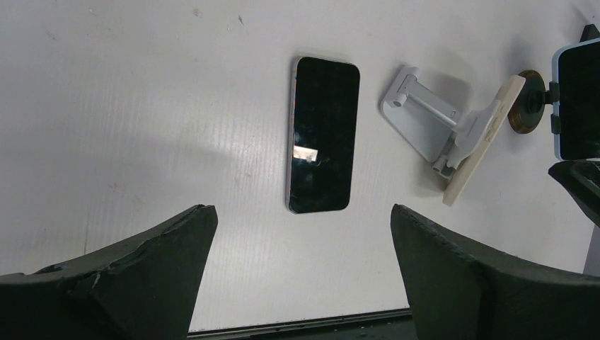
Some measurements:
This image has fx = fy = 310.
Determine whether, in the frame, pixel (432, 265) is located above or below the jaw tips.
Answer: Pixel (432, 265) appears below the jaw tips in the frame.
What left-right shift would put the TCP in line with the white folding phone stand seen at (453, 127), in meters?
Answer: Something like 0.169 m to the right.
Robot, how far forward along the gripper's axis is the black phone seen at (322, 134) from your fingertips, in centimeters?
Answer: 13.4 cm ahead.
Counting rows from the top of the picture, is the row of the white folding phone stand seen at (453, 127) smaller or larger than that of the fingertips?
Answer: The row number is smaller for the white folding phone stand seen at (453, 127).
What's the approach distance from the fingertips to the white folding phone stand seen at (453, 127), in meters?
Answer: 0.180 m ahead.
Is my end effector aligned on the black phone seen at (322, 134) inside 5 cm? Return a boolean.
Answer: false
